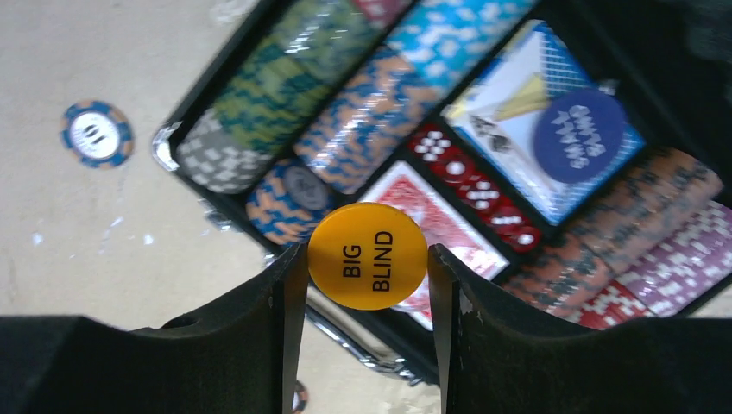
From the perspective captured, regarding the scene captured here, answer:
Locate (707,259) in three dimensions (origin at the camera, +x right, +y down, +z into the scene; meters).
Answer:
(0.182, 0.025, 0.201)

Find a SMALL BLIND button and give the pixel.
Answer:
(579, 135)

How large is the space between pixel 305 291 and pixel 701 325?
0.369ft

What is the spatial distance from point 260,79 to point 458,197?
0.120 metres

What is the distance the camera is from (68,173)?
0.228 metres

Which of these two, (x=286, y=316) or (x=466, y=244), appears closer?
(x=286, y=316)

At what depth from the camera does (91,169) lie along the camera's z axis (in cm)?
22.8

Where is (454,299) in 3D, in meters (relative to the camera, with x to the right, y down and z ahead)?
(0.021, 0.022, 0.096)

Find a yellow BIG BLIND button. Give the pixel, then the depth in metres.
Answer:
(369,257), 0.148 metres

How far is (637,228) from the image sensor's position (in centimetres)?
19.6

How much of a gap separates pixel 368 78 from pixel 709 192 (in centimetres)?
18.4

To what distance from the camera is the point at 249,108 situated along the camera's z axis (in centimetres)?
17.5

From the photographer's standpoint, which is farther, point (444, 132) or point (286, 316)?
point (444, 132)

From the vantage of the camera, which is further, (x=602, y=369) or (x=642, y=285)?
(x=642, y=285)

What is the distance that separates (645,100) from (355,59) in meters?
0.146

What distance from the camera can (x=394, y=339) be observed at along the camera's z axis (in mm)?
220

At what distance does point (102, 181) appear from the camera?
0.230 meters

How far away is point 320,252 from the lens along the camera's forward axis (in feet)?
0.483

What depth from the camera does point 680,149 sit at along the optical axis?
19.4 centimetres
